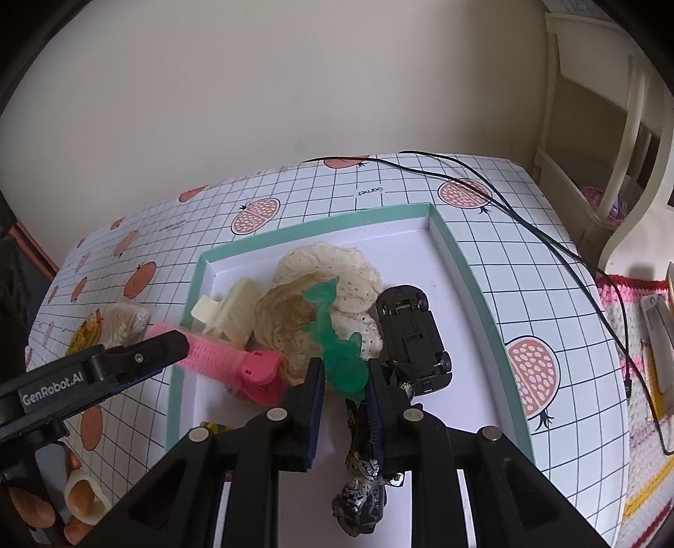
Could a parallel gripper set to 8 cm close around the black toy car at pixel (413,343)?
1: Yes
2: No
1
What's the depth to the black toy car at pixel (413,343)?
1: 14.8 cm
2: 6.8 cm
1
